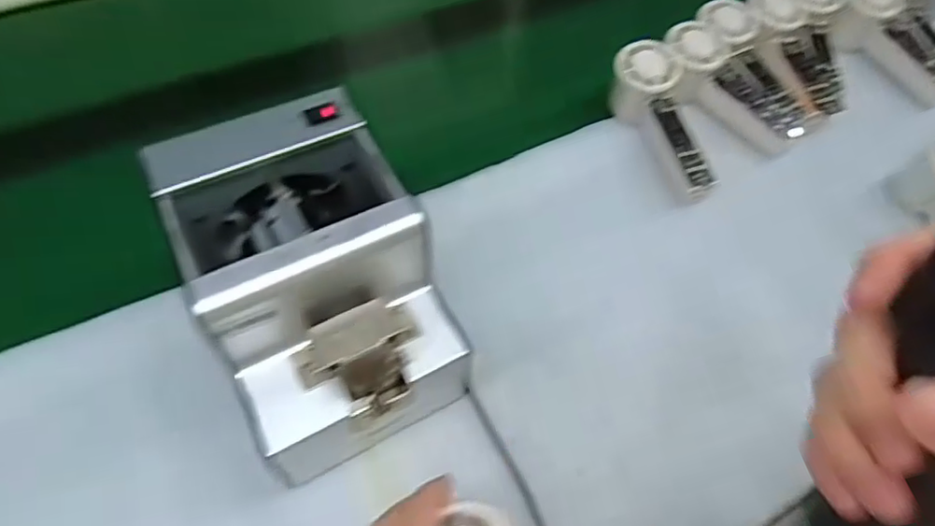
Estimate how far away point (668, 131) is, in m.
0.522
